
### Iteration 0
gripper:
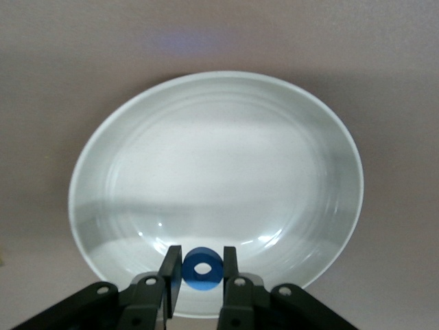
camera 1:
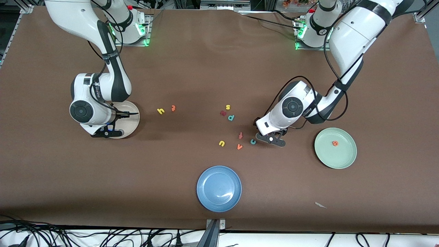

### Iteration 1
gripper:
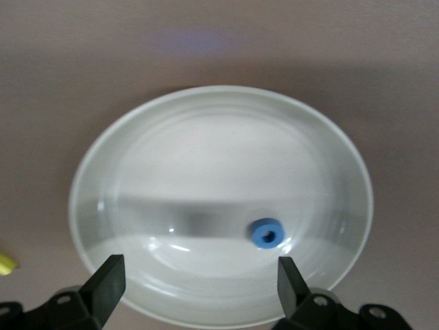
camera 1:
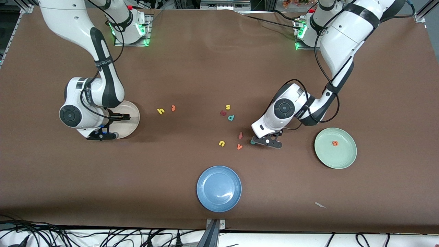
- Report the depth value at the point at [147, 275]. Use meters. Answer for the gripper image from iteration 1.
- 0.215 m
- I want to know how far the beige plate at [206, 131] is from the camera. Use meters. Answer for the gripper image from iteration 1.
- 0.166 m
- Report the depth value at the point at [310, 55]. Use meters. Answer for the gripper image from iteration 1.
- 0.152 m
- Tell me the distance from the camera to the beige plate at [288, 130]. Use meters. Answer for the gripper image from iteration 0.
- 0.178 m
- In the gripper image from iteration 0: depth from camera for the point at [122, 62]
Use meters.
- 0.155 m
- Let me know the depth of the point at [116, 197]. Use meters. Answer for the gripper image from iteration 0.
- 0.185 m
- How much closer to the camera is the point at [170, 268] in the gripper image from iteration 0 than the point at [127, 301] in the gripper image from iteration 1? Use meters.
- 0.073 m
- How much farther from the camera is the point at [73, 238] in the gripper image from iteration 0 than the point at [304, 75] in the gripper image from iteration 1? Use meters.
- 0.050 m
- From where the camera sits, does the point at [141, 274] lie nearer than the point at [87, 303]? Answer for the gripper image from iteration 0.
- no
